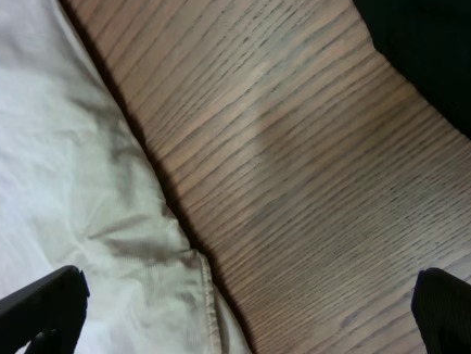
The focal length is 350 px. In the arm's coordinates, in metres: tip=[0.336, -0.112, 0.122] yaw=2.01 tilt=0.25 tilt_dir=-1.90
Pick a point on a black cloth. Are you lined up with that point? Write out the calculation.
Black cloth: pixel (449, 61)
Going straight down, the gripper lands at: (289, 161)
Error right in the picture ~ 0.082 m
Error up in the picture ~ 0.061 m
Picture right, in the arm's axes = (cos(yaw), sin(yaw)) = (cos(2.01), sin(2.01)) = (-0.425, 0.905)
Picture up, in the arm's axes = (-sin(yaw), cos(yaw)) = (-0.905, -0.425)
Move = error right * picture right + error up * picture up = 0.082 * (-0.425, 0.905) + 0.061 * (-0.905, -0.425) = (-0.090, 0.048) m
Target = tip + move = (0.336, -0.112) + (-0.090, 0.048) = (0.246, -0.064) m
Distance to move = sqrt((-0.090)**2 + 0.048**2) = 0.102 m
Lined up (within 0.02 m)? 0.102 >= 0.02, so no
